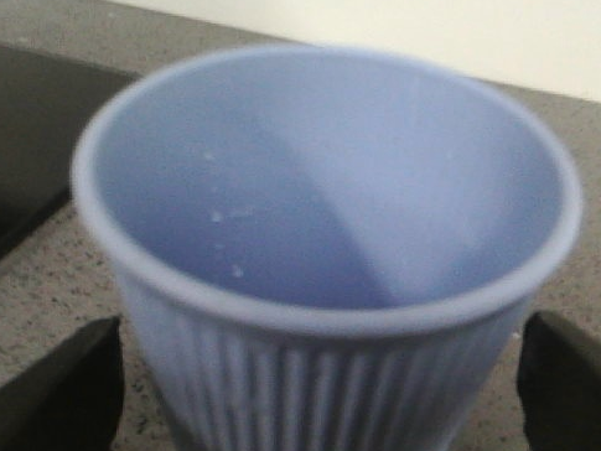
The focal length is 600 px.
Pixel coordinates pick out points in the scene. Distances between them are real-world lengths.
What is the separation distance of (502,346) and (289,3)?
1.059ft

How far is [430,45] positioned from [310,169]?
27.0 cm

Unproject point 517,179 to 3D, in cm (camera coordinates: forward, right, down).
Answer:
(11.4, 4.1, -0.9)

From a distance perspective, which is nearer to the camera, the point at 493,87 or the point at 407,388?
the point at 407,388

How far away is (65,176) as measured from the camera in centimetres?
26.4

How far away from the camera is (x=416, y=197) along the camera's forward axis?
0.134m

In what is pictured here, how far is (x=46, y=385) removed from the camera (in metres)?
0.090

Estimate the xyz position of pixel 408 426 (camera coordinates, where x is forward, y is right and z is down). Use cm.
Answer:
(9.1, 1.6, 3.0)

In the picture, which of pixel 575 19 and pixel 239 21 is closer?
pixel 575 19

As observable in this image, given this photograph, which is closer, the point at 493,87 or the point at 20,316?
the point at 20,316

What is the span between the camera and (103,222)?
0.282 feet

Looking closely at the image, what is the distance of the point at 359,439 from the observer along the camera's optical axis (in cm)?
8.9

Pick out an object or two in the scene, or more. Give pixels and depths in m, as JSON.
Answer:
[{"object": "light blue ribbed plastic cup", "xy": [325, 270], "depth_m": 0.147}]

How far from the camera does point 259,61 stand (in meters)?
0.131

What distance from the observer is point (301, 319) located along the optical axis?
0.244 ft

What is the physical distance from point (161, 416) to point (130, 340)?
0.032 m

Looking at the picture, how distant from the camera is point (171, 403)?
0.339 feet

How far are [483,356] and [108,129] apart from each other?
71 millimetres
